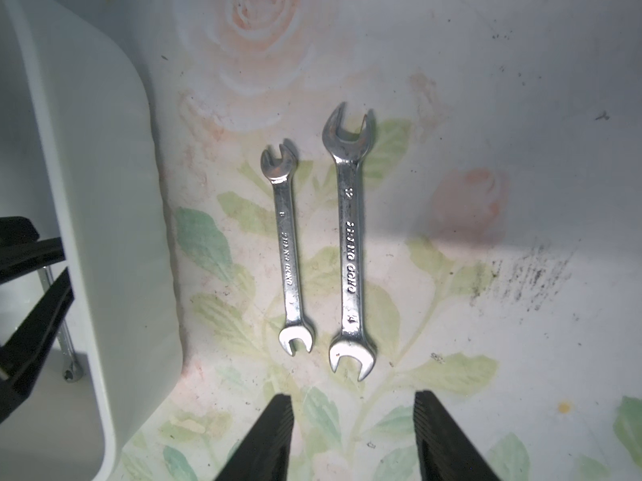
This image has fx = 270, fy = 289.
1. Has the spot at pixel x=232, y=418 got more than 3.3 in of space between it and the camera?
yep
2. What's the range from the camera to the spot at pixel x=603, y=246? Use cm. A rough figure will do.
13 cm
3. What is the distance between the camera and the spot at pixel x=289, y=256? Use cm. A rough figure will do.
17 cm
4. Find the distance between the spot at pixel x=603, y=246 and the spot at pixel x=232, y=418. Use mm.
259 mm
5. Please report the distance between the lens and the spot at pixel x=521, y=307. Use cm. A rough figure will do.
15 cm
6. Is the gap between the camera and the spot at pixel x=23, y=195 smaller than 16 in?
yep
